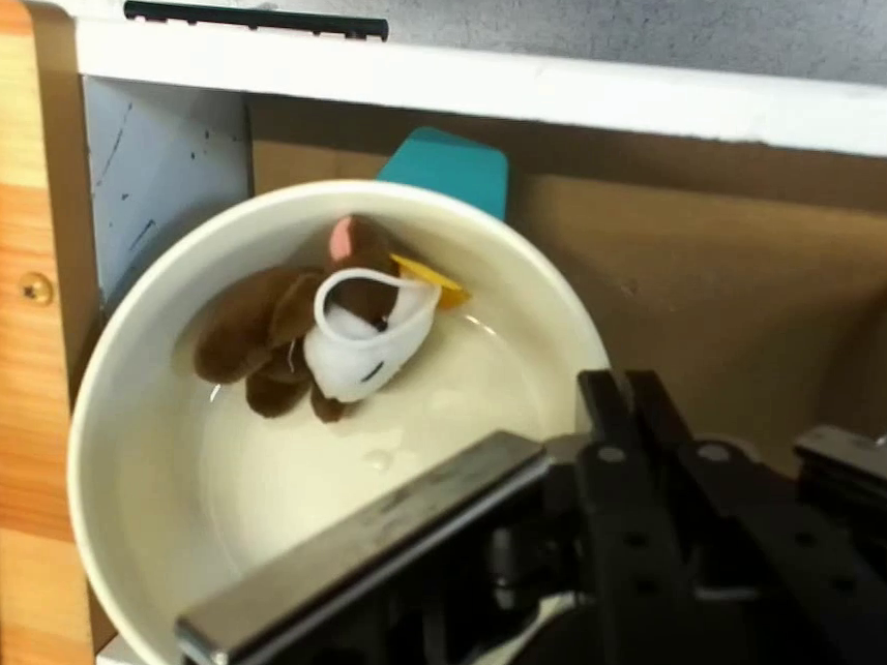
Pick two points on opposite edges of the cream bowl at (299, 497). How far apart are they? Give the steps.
Real size ≈ 12.3 cm
Opposite edges: (74, 530), (525, 240)
Apparent size = √((525 − 74)² + (530 − 240)²) = 536 px
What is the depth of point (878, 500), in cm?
11.7
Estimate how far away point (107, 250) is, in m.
0.185
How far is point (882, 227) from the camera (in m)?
0.214
